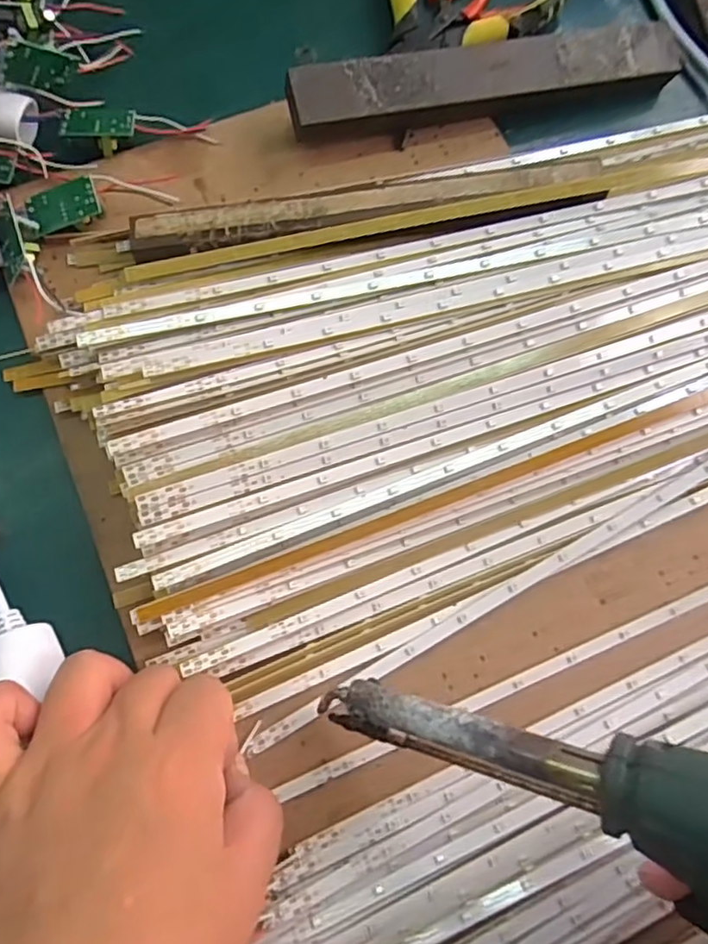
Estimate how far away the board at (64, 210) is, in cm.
30.0
